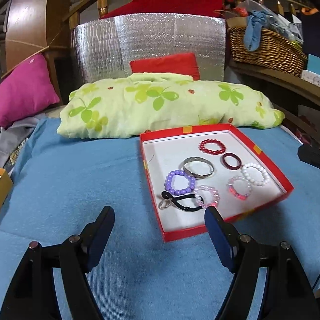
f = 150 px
Is pixel (75, 237) nearer than 2.9 cm to the camera or not? True or false?
false
What's the depth to pixel (110, 199)?
The depth is 25.3 cm.
What is the depth value of pixel (173, 225)?
The depth is 20.5 cm.
Which is nearer to the camera, would you say: pixel (48, 69) or pixel (154, 120)?
Going with pixel (154, 120).
